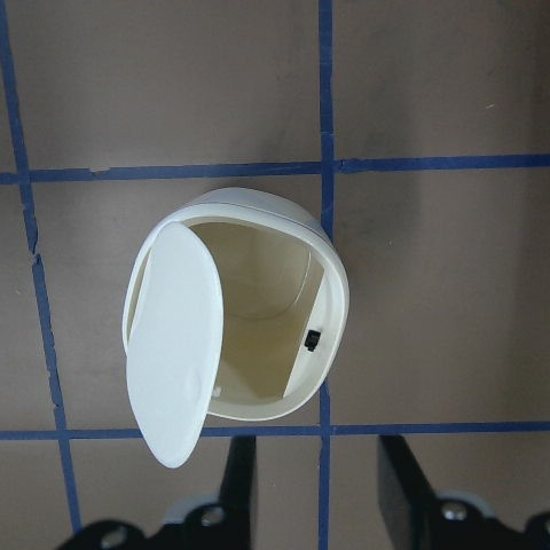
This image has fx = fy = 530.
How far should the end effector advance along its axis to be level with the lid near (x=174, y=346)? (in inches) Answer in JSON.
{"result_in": 4.0}

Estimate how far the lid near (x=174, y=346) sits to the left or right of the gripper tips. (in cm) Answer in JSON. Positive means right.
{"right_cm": -6.3}

